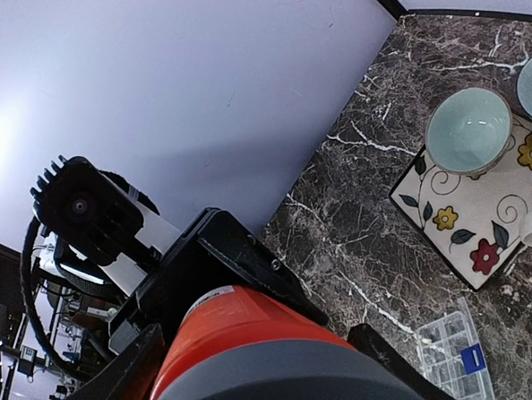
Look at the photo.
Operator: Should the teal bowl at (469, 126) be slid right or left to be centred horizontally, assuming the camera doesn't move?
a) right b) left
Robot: b
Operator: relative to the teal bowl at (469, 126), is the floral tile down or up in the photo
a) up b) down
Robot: b
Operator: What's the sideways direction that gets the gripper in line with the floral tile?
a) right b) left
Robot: a
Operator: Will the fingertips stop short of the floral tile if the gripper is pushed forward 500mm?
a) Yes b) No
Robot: b
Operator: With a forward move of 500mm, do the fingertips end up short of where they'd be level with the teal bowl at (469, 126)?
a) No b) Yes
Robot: a
